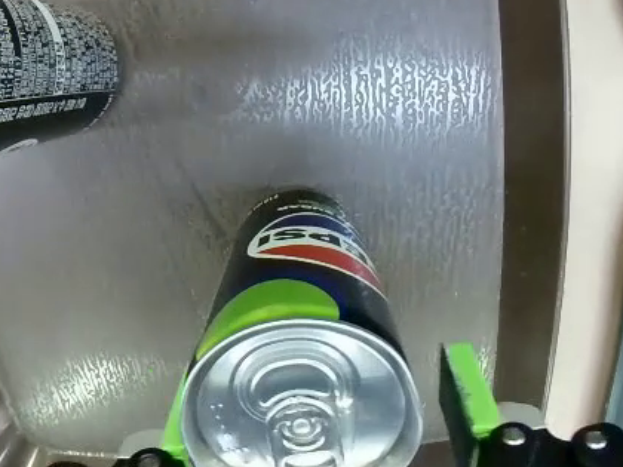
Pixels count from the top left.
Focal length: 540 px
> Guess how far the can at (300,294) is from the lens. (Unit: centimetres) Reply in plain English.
Measured from the camera, the can at (300,294) is 11.2 cm away.
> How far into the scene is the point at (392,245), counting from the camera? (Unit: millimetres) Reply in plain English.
From the viewpoint of this photo, the point at (392,245) is 223 mm away.
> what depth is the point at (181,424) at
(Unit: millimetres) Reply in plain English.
The point at (181,424) sits 104 mm from the camera.
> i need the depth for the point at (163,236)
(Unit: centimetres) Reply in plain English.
The point at (163,236) lies at roughly 22.0 cm from the camera.
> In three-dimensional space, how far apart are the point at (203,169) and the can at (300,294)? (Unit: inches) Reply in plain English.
From the point at (203,169) to the can at (300,294) it is 4.5 in.
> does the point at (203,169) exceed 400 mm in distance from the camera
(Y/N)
N
